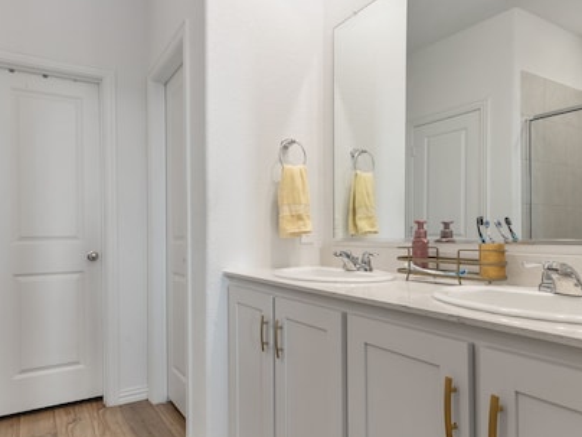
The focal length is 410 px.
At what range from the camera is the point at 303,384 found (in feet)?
4.11

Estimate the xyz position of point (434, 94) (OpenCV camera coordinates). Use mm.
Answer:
(530, -463, 1614)

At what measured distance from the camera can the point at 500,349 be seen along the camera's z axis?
0.78 m

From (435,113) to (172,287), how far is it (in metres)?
1.67

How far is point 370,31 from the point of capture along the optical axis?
188 cm

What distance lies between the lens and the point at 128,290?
2368 mm

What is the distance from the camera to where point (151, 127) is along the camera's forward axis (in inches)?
95.3

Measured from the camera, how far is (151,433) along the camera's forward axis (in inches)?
77.9

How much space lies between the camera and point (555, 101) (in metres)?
1.25

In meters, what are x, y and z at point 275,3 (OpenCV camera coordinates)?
(-0.08, -0.99, 1.93)

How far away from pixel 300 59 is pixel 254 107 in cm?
39

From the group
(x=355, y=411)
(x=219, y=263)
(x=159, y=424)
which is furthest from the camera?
(x=159, y=424)

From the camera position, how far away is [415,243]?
1556 mm

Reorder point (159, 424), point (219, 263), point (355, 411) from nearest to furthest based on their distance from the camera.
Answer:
point (355, 411) → point (219, 263) → point (159, 424)

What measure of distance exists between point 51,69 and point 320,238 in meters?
1.78

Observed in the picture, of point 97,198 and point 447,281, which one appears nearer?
point 447,281

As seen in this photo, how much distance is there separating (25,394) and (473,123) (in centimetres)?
256

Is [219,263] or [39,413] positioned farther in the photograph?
[39,413]

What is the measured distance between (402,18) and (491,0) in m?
0.37

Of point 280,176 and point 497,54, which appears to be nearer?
point 497,54

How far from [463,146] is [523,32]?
37 centimetres

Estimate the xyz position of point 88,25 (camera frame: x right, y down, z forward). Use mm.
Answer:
(-1197, -1132, 2329)

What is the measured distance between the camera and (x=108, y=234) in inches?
91.0
